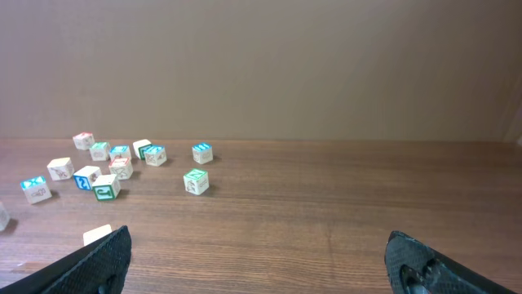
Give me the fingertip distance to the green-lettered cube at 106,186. 15.9in
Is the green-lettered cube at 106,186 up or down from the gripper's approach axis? down
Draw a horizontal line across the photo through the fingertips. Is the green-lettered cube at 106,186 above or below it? above
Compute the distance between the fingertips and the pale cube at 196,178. 13.6in
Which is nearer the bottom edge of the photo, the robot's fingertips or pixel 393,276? pixel 393,276
